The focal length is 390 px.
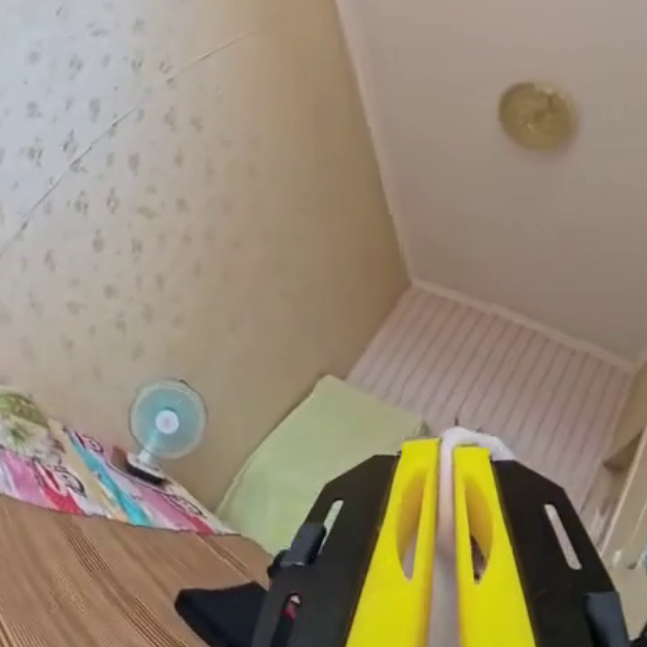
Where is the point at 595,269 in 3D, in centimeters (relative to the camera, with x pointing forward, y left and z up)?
(192.1, -149.9, 41.2)

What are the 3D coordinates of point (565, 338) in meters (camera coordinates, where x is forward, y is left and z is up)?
(2.606, -1.804, -0.026)

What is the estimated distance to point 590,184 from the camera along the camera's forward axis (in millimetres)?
1575

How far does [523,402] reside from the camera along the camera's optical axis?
2.57 metres

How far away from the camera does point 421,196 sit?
8.154 ft

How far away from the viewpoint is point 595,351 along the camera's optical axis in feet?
8.08

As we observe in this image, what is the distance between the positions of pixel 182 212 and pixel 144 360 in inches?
28.04

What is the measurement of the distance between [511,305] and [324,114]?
6.126ft

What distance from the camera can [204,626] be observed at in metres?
0.73

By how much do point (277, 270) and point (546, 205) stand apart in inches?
59.48

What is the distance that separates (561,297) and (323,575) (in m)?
2.72

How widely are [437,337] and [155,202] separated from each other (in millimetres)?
2270

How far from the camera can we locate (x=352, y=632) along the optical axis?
56 mm

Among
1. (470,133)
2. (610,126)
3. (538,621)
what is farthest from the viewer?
(470,133)

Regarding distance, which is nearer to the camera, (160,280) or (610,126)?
(610,126)

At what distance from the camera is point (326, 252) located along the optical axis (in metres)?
2.55

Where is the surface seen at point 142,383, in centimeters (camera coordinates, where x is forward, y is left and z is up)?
(194.9, 93.1, -24.1)

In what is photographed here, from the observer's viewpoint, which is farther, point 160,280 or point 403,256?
point 403,256

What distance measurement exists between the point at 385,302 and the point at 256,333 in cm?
121.3

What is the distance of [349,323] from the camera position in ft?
9.67

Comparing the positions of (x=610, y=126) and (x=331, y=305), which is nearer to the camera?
(x=610, y=126)

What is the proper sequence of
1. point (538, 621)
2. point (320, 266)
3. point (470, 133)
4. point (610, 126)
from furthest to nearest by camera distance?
point (320, 266) → point (470, 133) → point (610, 126) → point (538, 621)

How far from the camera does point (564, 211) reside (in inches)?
71.06
